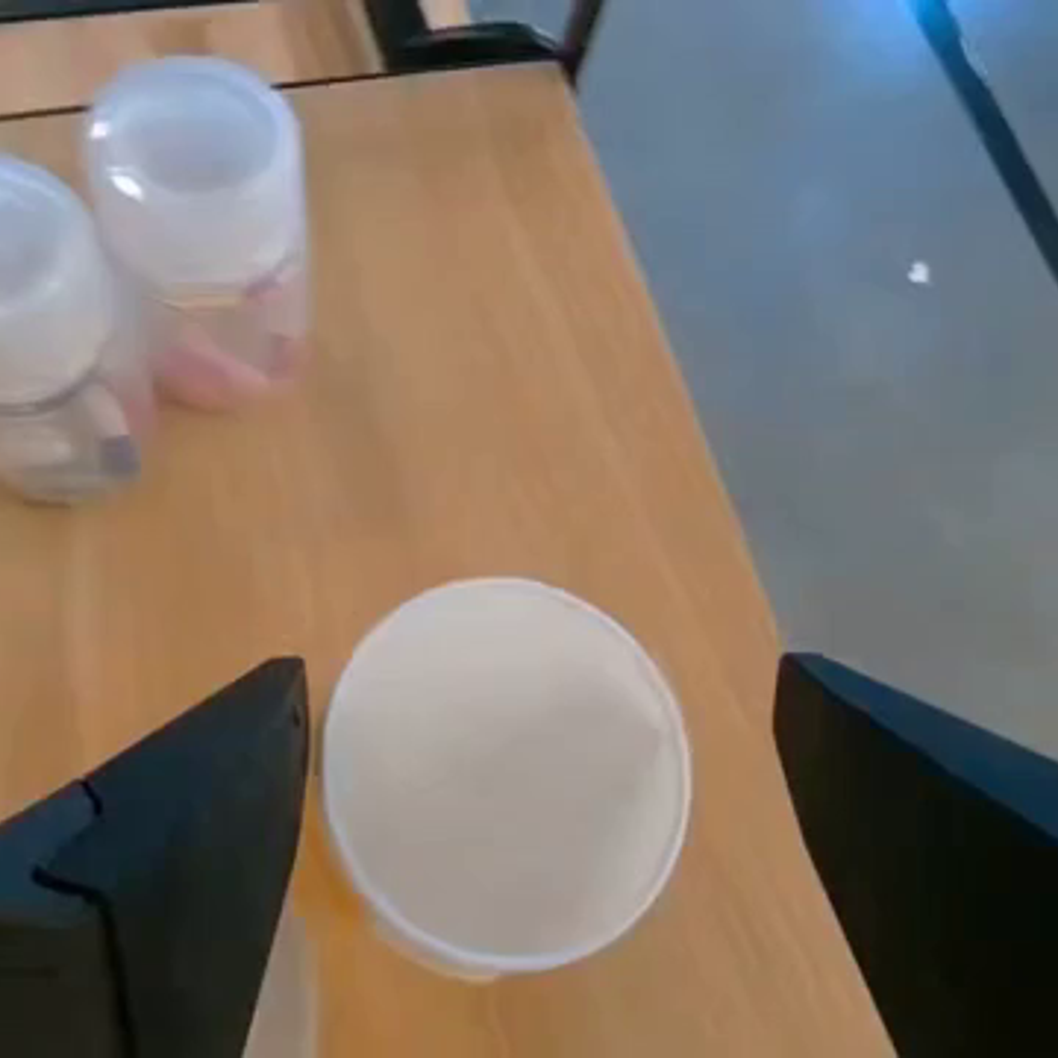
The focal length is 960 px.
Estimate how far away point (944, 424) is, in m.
1.408
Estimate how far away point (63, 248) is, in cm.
13.4
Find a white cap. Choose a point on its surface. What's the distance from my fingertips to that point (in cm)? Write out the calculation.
Where the fingertips would meet: at (558, 698), depth ~ 10.9 cm
White cap: at (195, 142), depth ~ 14.3 cm
Forward = object depth - fingertip depth = 14.3 - 10.9 = 3.4 cm
Right of the fingertips ~ -5.1 cm
Down from the fingertips ~ -7.8 cm
Total distance = sqrt(forward**2 + right**2 + down**2) = sqrt(3.4**2 + (-5.1)**2 + (-7.8)**2) = 9.9 cm
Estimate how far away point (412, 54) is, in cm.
23.2
